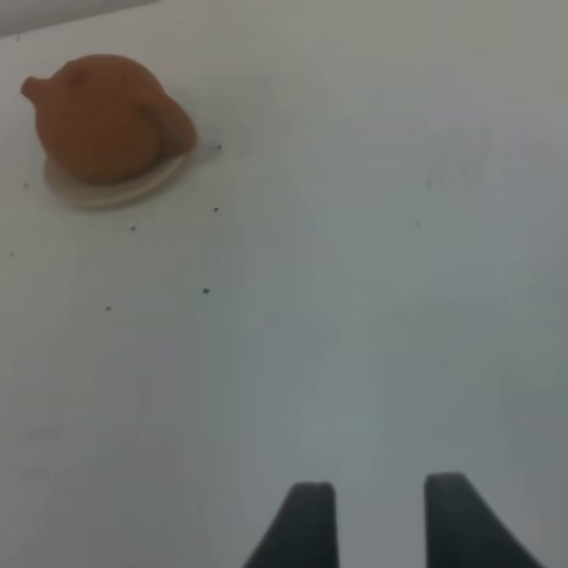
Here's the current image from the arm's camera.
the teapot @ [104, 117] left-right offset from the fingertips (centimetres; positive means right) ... -14
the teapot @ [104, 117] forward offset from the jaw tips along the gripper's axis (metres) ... 0.42
